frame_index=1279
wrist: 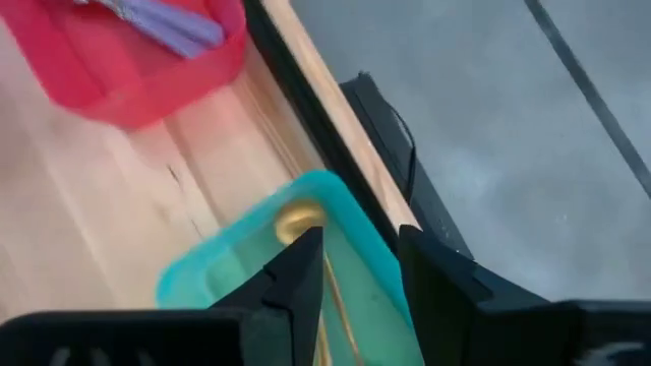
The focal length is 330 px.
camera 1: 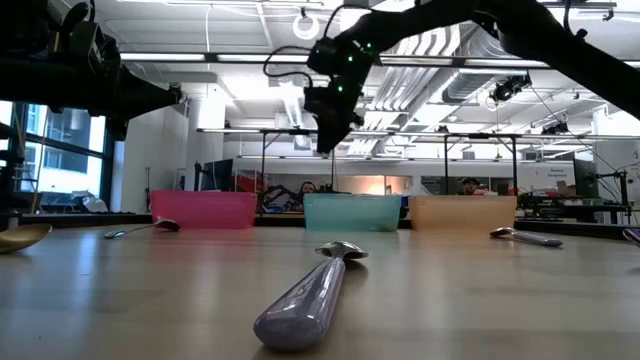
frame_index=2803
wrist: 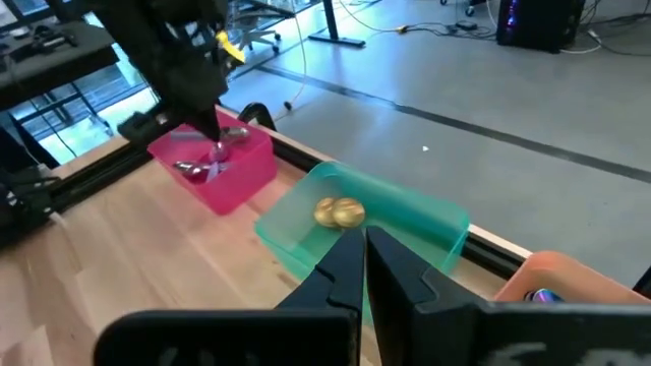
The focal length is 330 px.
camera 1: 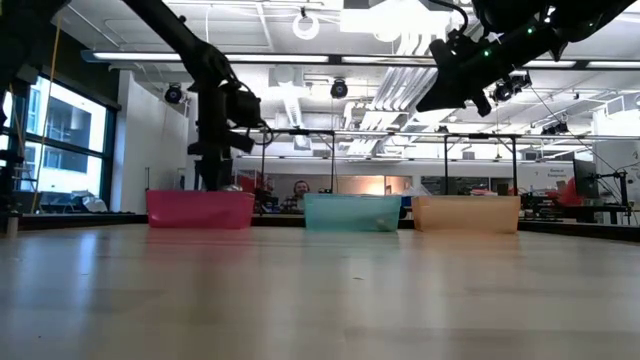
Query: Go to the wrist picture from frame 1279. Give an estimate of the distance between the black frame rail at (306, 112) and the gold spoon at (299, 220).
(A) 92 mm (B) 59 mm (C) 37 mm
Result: A
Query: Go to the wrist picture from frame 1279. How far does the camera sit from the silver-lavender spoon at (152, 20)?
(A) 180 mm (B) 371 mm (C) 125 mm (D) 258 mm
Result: D
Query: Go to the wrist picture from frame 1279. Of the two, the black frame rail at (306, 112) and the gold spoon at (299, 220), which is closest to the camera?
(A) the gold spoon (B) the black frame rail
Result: A
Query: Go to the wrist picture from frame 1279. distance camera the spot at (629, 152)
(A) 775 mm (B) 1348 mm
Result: B
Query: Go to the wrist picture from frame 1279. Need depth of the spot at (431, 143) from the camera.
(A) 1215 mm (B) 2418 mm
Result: A
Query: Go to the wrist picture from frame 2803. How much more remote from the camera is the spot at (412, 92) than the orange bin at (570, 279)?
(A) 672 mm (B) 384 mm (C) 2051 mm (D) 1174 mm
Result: C
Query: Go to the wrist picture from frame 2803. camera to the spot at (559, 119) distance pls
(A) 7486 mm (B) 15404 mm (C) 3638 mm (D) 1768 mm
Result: D
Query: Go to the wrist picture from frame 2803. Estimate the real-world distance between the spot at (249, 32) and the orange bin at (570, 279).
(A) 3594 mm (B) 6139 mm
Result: A
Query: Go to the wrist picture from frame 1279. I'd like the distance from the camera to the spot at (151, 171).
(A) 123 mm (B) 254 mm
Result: B
